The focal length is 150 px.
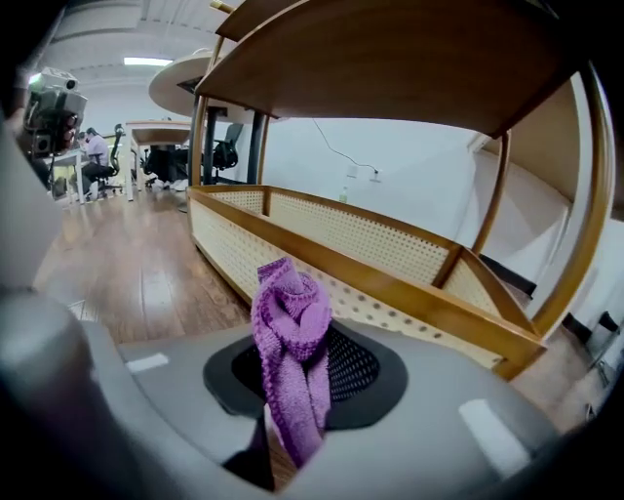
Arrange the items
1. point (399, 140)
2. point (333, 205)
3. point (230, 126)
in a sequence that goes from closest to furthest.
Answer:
point (333, 205), point (399, 140), point (230, 126)

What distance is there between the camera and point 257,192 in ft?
1.651

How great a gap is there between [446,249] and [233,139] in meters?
2.427

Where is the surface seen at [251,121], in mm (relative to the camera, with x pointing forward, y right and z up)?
(1027, -546, 1114)

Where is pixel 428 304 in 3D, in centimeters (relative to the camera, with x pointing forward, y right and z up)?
(7.3, 7.2, -3.6)

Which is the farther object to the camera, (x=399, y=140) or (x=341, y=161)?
(x=341, y=161)

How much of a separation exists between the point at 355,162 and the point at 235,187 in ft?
3.150

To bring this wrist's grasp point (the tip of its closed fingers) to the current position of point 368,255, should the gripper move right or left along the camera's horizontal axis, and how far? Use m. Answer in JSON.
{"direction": "right", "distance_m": 0.154}

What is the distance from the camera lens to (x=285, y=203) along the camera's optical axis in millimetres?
493

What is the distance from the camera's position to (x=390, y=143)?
832 mm

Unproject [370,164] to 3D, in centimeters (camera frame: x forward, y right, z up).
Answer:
(96.6, 43.6, 60.4)

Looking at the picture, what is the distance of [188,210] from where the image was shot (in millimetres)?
331

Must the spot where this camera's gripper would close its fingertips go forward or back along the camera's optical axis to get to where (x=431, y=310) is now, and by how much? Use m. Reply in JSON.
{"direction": "back", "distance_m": 0.034}

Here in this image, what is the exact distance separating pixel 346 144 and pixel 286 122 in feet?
2.597

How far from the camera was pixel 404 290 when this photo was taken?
8.1 centimetres

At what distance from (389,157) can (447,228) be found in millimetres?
620

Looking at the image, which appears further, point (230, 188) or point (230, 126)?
point (230, 126)

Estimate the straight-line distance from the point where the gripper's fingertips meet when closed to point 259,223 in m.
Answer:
0.096

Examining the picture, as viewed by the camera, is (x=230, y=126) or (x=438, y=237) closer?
(x=438, y=237)

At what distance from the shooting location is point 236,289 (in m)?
0.254

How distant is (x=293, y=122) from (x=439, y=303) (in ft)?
5.755

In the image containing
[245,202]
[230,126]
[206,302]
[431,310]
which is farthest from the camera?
[230,126]

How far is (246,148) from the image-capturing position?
5.745 feet

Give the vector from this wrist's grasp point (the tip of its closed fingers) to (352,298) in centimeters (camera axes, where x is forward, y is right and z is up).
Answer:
(0.0, 3.8, 1.3)

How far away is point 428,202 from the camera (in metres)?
0.808

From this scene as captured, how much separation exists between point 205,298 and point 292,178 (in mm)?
1457

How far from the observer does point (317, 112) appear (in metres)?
0.316
